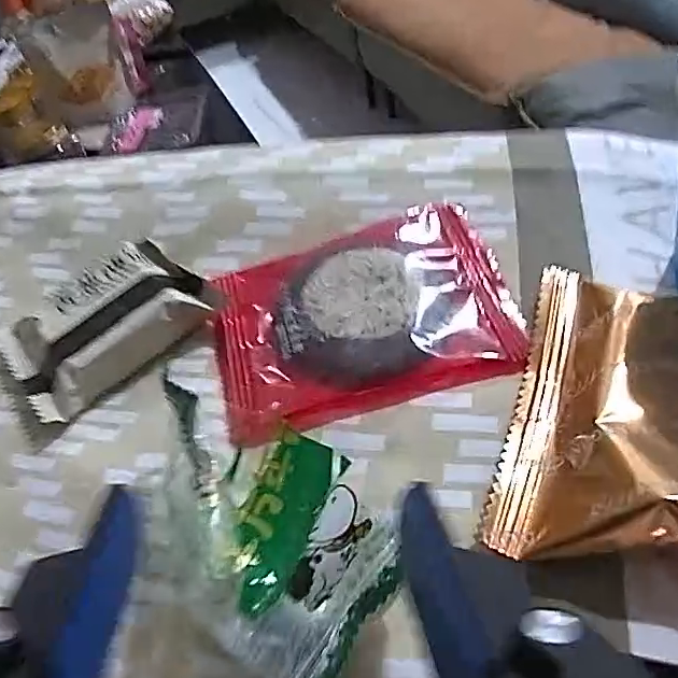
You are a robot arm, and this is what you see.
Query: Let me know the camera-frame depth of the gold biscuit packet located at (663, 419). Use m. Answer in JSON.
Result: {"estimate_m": 0.12}
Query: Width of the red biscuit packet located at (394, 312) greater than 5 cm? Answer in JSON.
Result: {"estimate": true}
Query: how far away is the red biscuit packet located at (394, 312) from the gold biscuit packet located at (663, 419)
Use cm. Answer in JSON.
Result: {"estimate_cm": 7}
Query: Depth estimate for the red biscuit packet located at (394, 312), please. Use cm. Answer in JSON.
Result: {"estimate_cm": 16}
